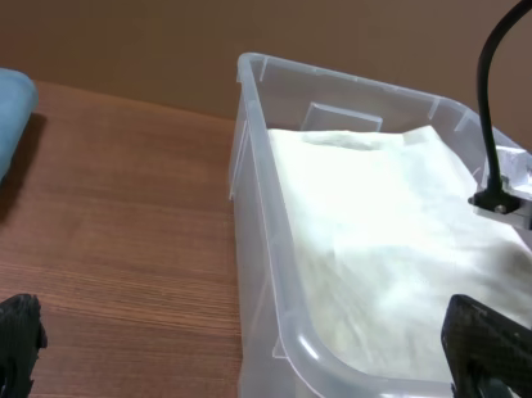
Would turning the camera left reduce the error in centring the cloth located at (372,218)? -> no
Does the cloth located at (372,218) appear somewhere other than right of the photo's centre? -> no
